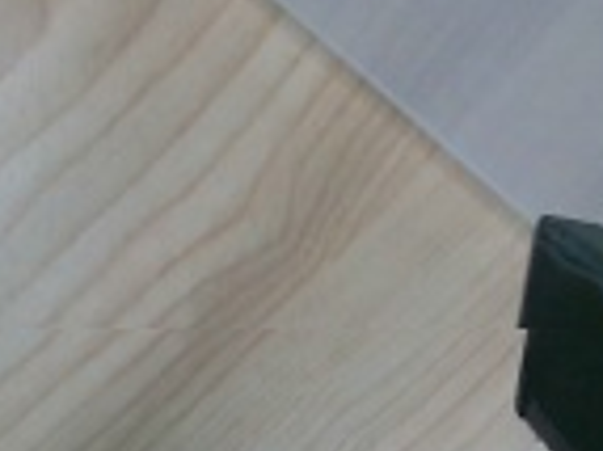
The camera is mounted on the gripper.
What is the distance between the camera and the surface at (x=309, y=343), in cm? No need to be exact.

17

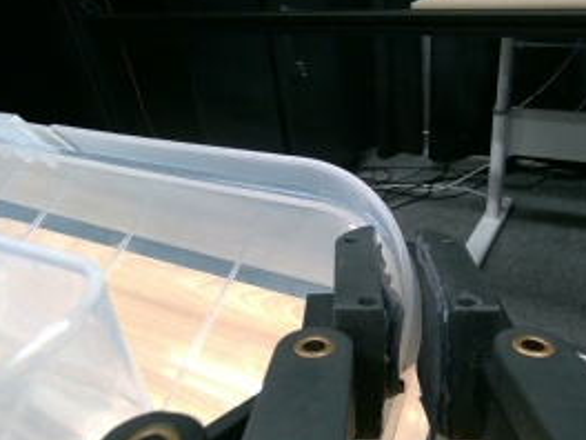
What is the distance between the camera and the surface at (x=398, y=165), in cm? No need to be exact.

200

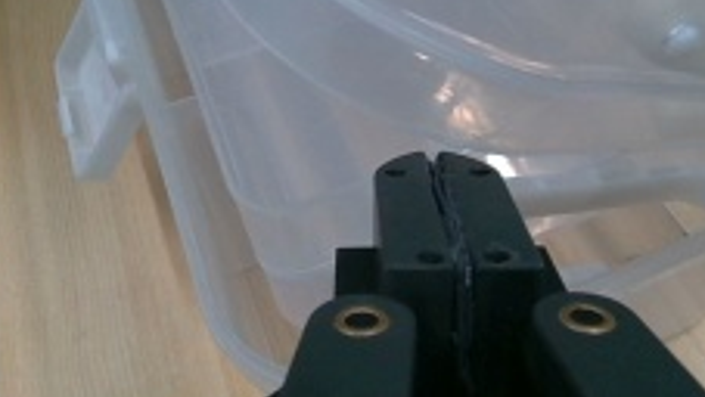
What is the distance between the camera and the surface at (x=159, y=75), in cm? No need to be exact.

21

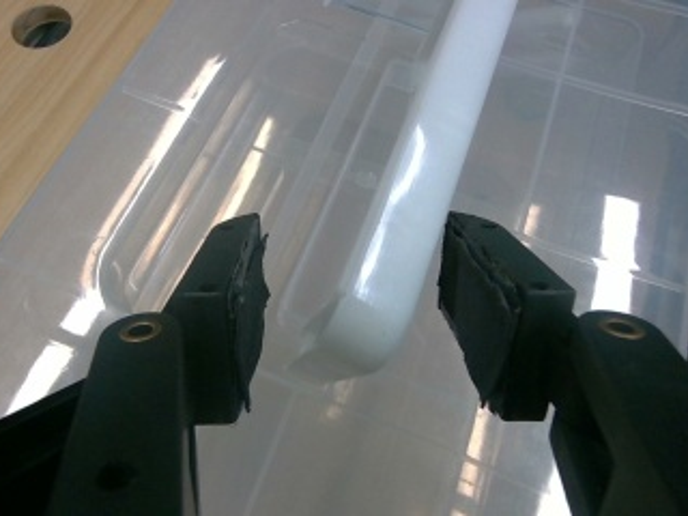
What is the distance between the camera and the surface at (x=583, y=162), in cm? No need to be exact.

36

